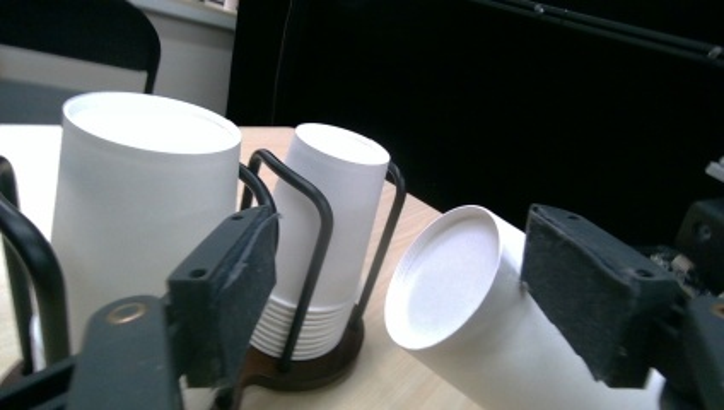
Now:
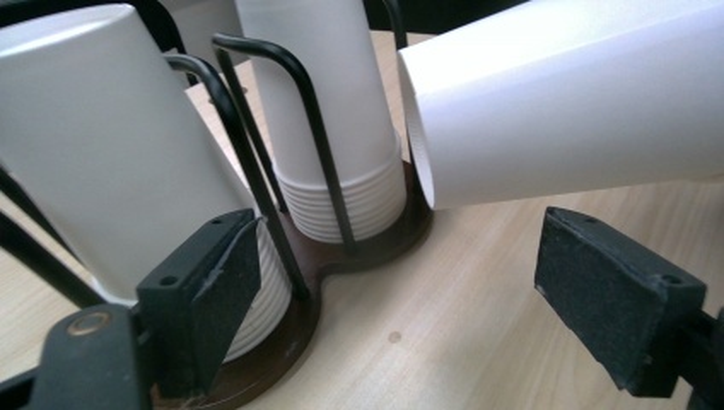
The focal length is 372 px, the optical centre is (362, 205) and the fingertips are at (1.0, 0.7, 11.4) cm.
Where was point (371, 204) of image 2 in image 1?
[318, 331]
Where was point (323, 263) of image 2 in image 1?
[253, 373]
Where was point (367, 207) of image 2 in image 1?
[315, 333]
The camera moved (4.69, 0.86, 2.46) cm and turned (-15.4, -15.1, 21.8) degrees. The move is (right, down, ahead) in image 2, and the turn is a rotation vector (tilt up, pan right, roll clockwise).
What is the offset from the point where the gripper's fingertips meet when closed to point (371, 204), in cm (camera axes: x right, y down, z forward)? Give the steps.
In image 1: (318, 331)
Lens distortion: small
Corrected for the turn = (318, 331) rotated by (15.4, 15.1, -21.8) degrees = (444, 218)
Parallax in x = 444 - 371 = 73 px
Pixels from centre = 444 - 362 = 82 px
Depth = (focal length * move right - pixels from centre * move ahead) / parallax = (372 * 4.69 - 82 * 2.46) / 73 = (1744.68 - 201.72) / 73 = 1542.96 / 73 = 21.1 cm
Right of the camera = (x - centre x) * depth / focal length = (371 - 362) * 21.1 / 372 = 0.5 cm
Down from the camera = (y - centre y) * depth / focal length = (204 - 205) * 21.1 / 372 = -0.1 cm
Offset = (right, down, depth) - fingertips = (0.5, -0.1, 21.1) - (1.0, 0.7, 11.4) = (-0.5, -0.8, 9.7) cm
Between the fingers? no
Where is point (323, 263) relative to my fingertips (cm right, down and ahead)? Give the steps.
In image 1: (253, 373)
Lens distortion: small
Corrected for the turn = (253, 373) rotated by (15.4, 15.1, -21.8) degrees = (402, 270)
Parallax in x = 402 - 323 = 79 px
Pixels from centre = 402 - 362 = 40 px
Depth = (focal length * move right - pixels from centre * move ahead) / parallax = (372 * 4.69 - 40 * 2.46) / 79 = (1744.68 - 98.4) / 79 = 1646.28 / 79 = 20.8 cm
Right of the camera = (x - centre x) * depth / focal length = (323 - 362) * 20.8 / 372 = -2.2 cm
Down from the camera = (y - centre y) * depth / focal length = (263 - 205) * 20.8 / 372 = 3.2 cm
Offset = (right, down, depth) - fingertips = (-2.2, 3.2, 20.8) - (1.0, 0.7, 11.4) = (-3.2, 2.5, 9.4) cm
Between the fingers? no
